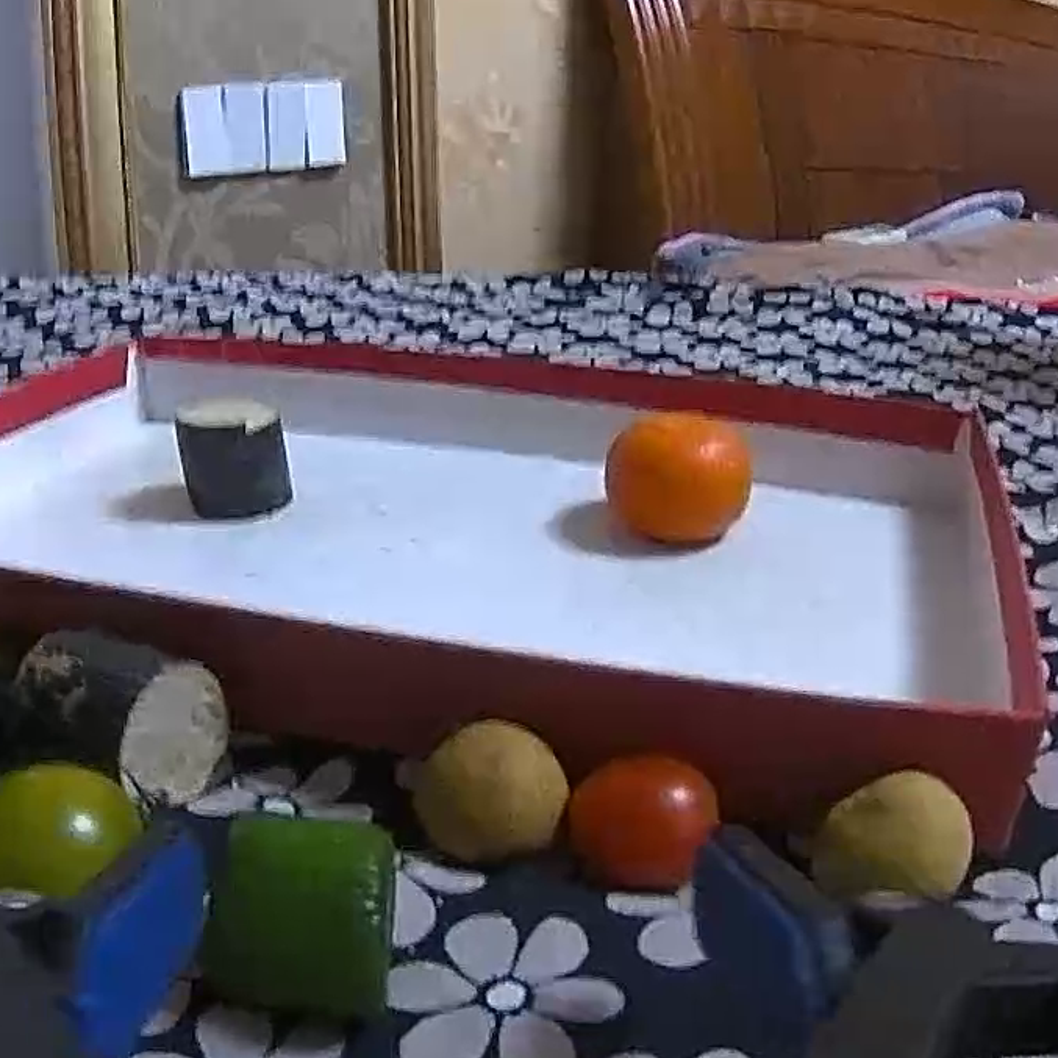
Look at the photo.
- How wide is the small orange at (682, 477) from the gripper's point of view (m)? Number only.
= 0.042
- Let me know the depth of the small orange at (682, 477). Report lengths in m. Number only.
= 0.325
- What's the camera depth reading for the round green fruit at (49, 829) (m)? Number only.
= 0.173
